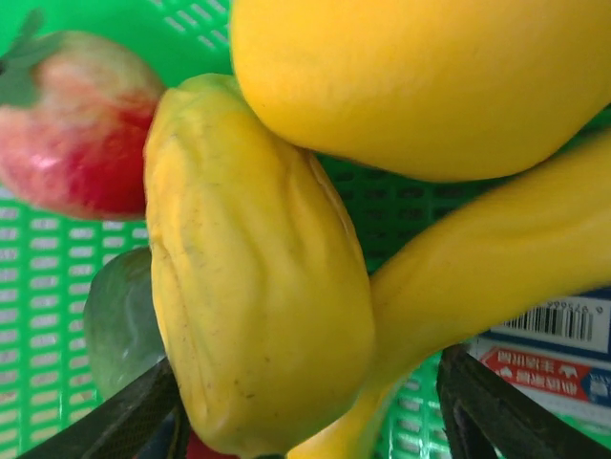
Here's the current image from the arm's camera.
<question>From the camera's perspective, is 'to the right of the ridged yellow fruit located at (258, 277)' a wrong description of where the barcode label located at (554, 345) is?</question>
<answer>No</answer>
<question>Is `depth(the barcode label located at (554, 345)) - depth(the round yellow fruit located at (420, 76))` negative or positive?</question>
<answer>Positive</answer>
<question>Which side of the ridged yellow fruit located at (258, 277), left or right in the camera view, faces away from the barcode label located at (554, 345)?</question>
<answer>Left</answer>
<question>Suppose the image is mirrored so that its top and bottom trade places. Is the banana located at (497, 268) then on the left or right side?</question>
<answer>Right</answer>
